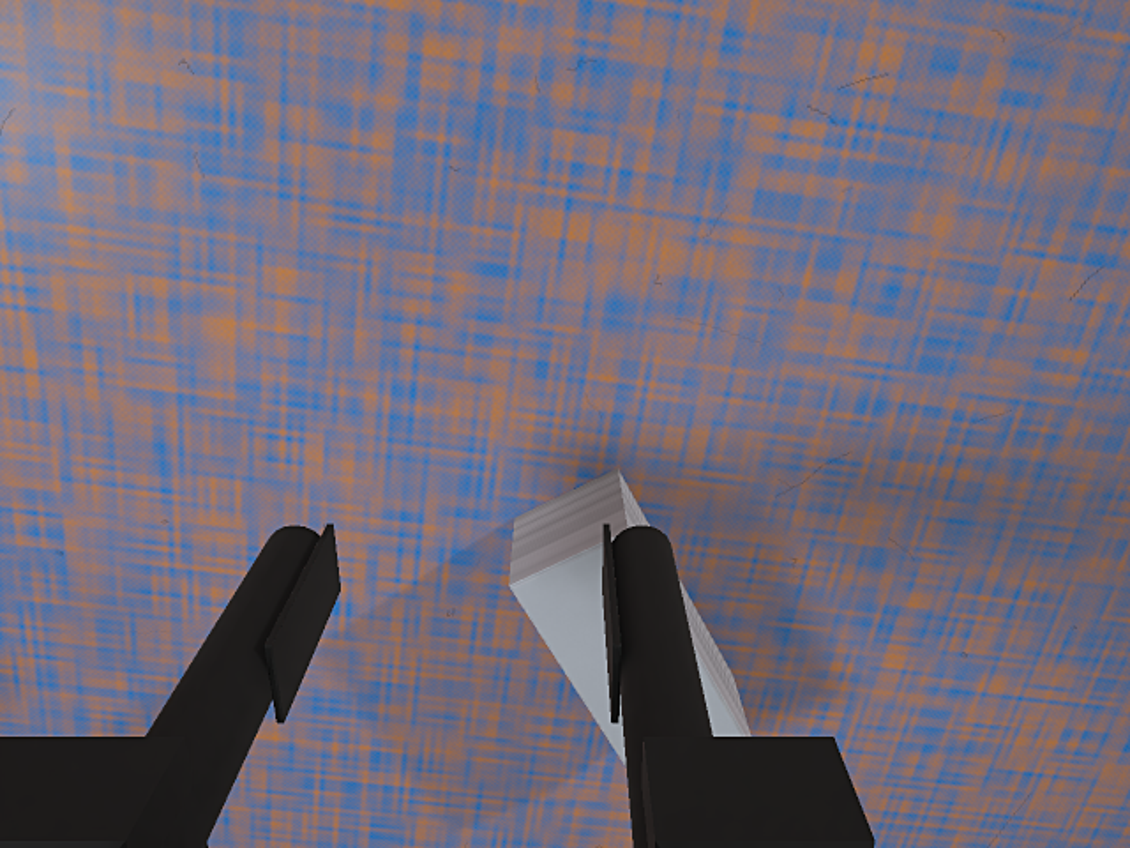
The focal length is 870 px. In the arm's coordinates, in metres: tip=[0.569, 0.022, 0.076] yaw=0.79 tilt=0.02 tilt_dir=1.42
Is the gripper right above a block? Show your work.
Block: pixel (574, 605)
Spot straight below the gripper: (490, 437)
Gap right in the picture ≈ 0.019 m
Gap up in the picture ≈ -0.025 m
Picture right, in the arm's axes = (cos(yaw), sin(yaw)) = (cos(0.79), sin(0.79)) = (0.704, 0.710)
Picture up, in the arm's axes = (-sin(yaw), cos(yaw)) = (-0.710, 0.704)
Move = gap right × picture right + gap up × picture up = 0.019 × (0.704, 0.710) + (-0.025) × (-0.710, 0.704) = (0.031, -0.004) m
Target = tip + move = (0.569, 0.022) + (0.031, -0.004) = (0.600, 0.018) m
Length of the move = √(0.031² + (-0.004)²) = 0.031 m
Lined up (within 0.02 m)? 0.031 ≥ 0.02, so no
